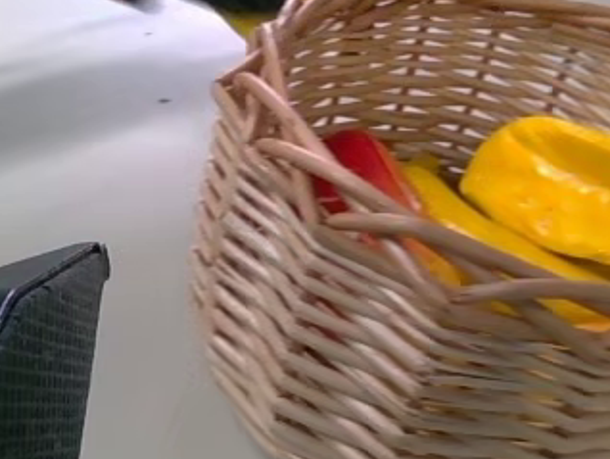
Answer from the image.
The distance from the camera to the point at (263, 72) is 20.9 cm.
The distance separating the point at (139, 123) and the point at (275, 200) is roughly 19.6 cm.
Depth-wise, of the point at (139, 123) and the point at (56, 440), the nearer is the point at (56, 440).
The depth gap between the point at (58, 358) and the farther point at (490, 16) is 21.6 cm.
